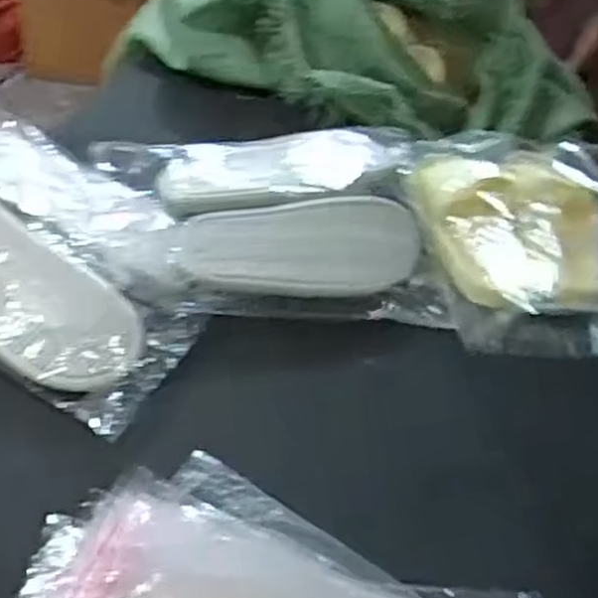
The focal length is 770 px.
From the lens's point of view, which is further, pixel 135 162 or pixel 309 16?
pixel 309 16

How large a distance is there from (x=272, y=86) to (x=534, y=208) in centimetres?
40.8

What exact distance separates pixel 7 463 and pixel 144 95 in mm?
634

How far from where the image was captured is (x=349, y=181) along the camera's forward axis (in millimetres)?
873

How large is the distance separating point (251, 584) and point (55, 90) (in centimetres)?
192.4

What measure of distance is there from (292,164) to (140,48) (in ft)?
1.381

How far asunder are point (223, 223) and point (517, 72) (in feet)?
2.161

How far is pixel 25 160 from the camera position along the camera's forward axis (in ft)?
2.600

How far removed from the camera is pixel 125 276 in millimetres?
747

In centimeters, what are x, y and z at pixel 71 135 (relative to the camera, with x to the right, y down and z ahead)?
(-35.3, -25.4, 116.6)

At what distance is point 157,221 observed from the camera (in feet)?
2.674

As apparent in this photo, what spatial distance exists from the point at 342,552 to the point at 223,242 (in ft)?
1.185

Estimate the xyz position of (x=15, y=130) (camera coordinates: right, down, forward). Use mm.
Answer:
(-310, -185, 817)

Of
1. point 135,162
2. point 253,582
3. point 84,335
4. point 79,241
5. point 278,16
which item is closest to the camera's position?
point 253,582

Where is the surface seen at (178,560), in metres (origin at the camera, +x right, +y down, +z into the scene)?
(-0.089, 0.192, 0.559)

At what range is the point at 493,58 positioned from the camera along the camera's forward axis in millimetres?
1312

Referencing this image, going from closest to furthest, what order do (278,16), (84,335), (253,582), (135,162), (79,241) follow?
(253,582) → (84,335) → (79,241) → (135,162) → (278,16)

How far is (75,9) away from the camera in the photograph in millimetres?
2352

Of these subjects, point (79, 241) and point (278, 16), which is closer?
point (79, 241)

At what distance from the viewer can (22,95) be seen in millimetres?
2211

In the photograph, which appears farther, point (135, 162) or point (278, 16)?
point (278, 16)

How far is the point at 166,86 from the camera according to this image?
1139 millimetres

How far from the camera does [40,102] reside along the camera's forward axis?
2176 mm
